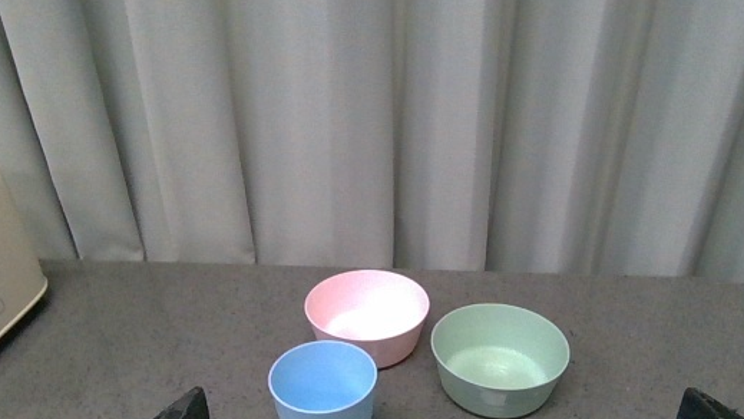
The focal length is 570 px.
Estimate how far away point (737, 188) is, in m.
0.669
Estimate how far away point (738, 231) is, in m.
0.692
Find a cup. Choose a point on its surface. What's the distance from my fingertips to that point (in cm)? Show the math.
Where the fingertips would meet: pixel (429, 403), depth ≈ 10.0 cm
Cup: pixel (321, 382), depth ≈ 45.1 cm
Forward = object depth - fingertip depth = 45.1 - 10.0 = 35.1 cm
Right of the fingertips ≈ -5.8 cm
Down from the fingertips ≈ 6.2 cm
Total distance = sqrt(forward^2 + right^2 + down^2) = sqrt(35.1^2 + (-5.8)^2 + 6.2^2) = 36.1 cm
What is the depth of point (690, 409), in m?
0.097
